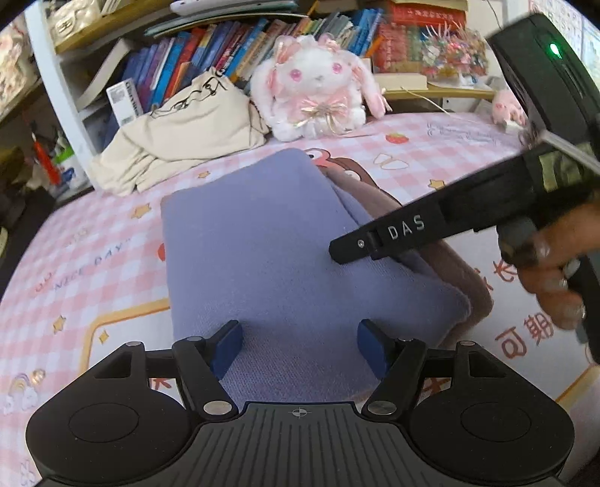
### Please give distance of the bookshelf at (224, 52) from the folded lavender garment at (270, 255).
approximately 0.477m

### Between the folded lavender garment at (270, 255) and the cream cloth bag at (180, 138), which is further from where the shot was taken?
the cream cloth bag

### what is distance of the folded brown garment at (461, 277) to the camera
approximately 0.158m

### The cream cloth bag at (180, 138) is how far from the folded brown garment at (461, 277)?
approximately 0.461m

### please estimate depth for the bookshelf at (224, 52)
approximately 0.415m

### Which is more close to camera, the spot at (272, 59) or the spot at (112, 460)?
the spot at (112, 460)

